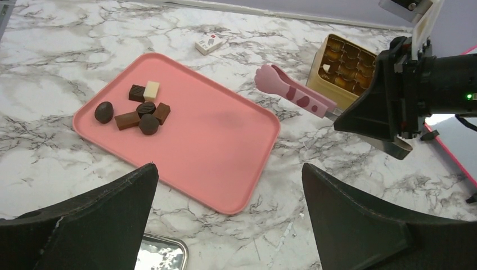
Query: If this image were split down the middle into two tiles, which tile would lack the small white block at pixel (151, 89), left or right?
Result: right
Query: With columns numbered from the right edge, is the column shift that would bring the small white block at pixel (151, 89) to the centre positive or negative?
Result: negative
